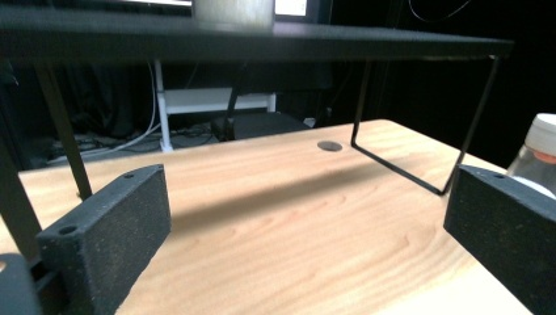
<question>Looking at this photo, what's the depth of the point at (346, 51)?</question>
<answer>20.5 centimeters, roughly.</answer>
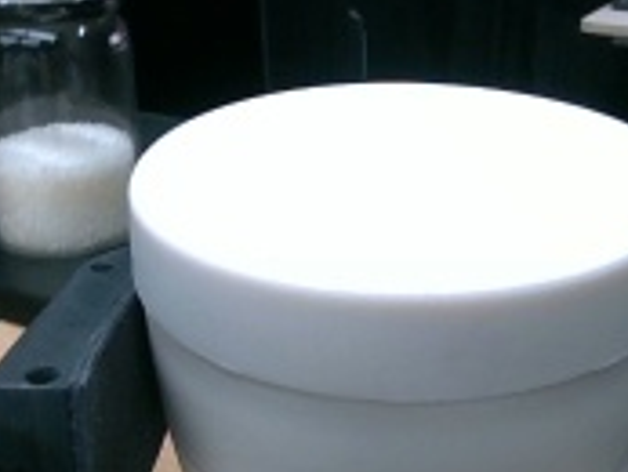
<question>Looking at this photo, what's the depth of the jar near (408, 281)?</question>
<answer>6.3 centimeters, roughly.</answer>
